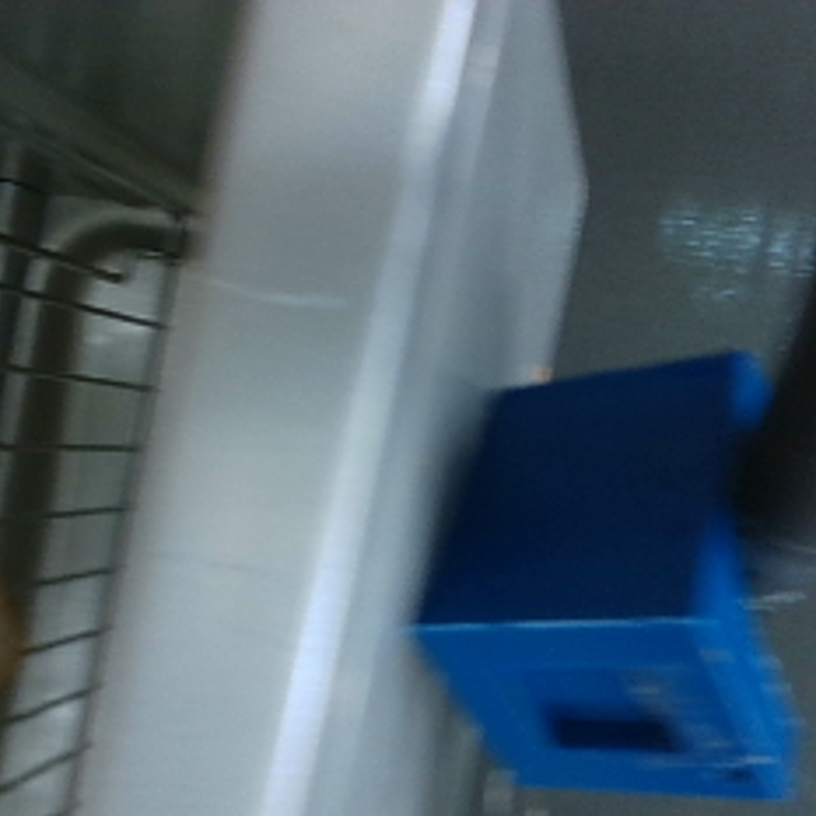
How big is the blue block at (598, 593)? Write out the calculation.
Physical span ≈ 6.3 cm
Endpoints: (579, 379), (617, 791)
Apparent span = √((617 - 579)² + (791 - 379)²) = 414 px
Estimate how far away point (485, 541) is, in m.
0.157
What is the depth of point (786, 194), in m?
0.412
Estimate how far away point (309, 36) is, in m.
0.116
